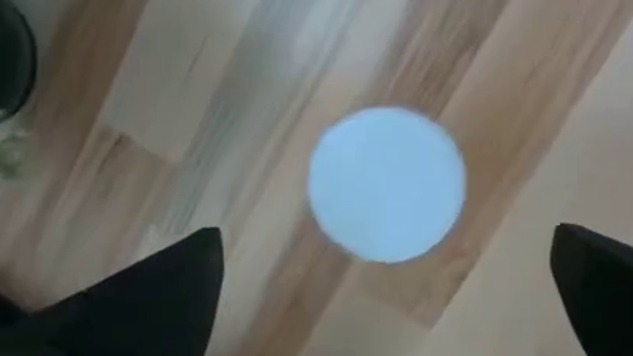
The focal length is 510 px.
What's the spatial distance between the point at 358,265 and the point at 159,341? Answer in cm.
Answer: 14.7 cm.
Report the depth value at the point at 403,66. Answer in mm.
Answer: 203 mm.
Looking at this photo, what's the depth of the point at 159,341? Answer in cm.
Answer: 8.0 cm.
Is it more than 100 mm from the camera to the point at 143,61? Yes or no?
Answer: Yes.
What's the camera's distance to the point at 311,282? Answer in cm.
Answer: 22.5 cm.
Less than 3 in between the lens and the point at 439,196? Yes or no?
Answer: No.
